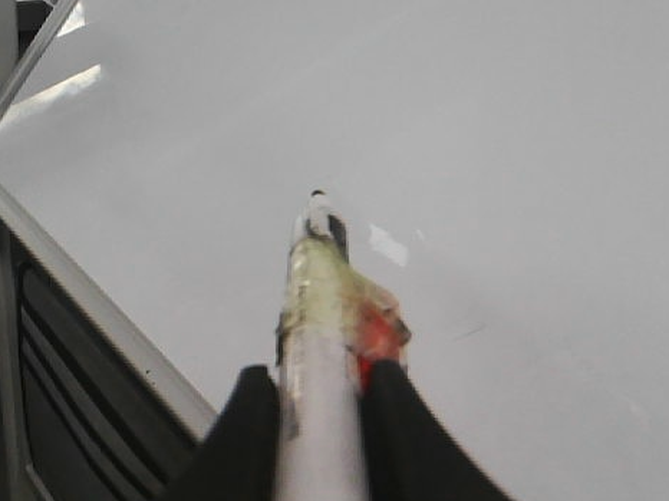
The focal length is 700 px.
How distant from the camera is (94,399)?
2.009 ft

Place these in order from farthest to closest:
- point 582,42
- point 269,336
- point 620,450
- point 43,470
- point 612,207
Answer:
point 43,470, point 269,336, point 582,42, point 612,207, point 620,450

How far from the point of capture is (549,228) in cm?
34.5

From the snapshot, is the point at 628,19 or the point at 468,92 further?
the point at 468,92

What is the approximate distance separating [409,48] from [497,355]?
7.27 inches

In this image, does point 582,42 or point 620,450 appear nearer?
point 620,450

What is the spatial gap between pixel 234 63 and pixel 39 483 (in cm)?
59.9

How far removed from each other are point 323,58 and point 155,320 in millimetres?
200

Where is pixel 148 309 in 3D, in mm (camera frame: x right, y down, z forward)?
(-122, 38, 462)

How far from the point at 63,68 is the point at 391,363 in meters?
0.539

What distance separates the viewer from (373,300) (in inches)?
5.97

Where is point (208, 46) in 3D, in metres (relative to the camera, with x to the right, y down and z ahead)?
(-0.089, -0.144, 0.493)

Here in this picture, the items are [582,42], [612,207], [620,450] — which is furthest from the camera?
[582,42]

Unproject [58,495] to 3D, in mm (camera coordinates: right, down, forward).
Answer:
(-304, 270, 786)

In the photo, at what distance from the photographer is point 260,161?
1.459ft

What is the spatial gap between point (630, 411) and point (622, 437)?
0.012 metres

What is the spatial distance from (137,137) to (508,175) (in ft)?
0.914

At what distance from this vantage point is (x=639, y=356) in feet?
1.028

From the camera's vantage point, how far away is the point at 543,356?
334mm

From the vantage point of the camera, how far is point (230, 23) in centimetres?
48.7

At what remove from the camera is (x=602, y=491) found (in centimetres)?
30.9

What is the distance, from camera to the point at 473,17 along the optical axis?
1.287ft

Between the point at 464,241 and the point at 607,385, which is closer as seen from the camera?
the point at 607,385
